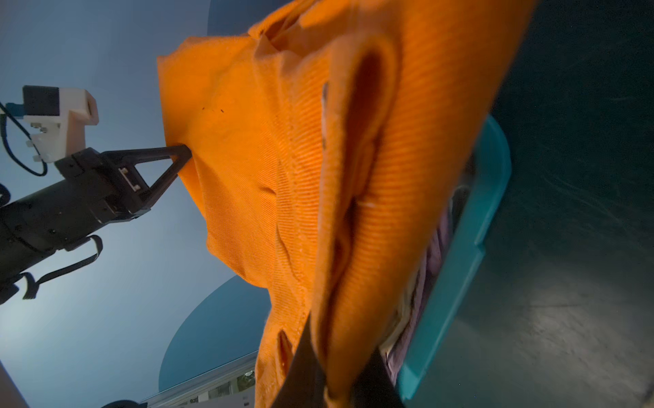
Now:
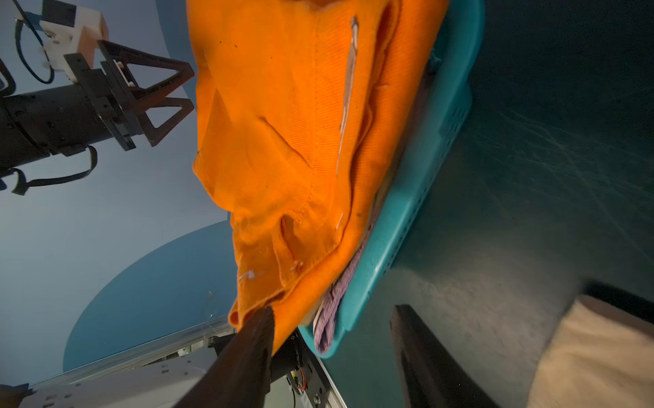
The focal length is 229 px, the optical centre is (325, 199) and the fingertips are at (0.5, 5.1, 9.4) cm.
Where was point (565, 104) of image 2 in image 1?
[614, 179]
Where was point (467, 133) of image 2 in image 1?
[509, 196]
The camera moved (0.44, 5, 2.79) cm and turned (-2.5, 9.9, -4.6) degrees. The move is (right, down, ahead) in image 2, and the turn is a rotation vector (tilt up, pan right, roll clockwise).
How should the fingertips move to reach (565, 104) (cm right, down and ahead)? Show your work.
Match in image 1: (614, 179)
Lens distortion: small
Without the rotation = (614, 179) rotated by (2.5, -9.9, 4.6) degrees = (530, 191)
Disparity in y = 191 - 104 = 87 px
Pixels from centre = 191 - 199 = -8 px
Depth = (focal length * move down - pixels from centre * move ahead) / disparity = (229 * 5 - (-8) * 2.79) / 87 = (1145 - (-22.32)) / 87 = 1167.32 / 87 = 13.4 cm
Right of the camera ~ 14.1 cm
Down from the camera ~ -5.1 cm
Offset = (right, down, depth) - fingertips = (14.1, -5.1, 13.4) - (0.5, 5.1, 9.4) = (13.6, -10.2, 4.0) cm
Between the fingers? no
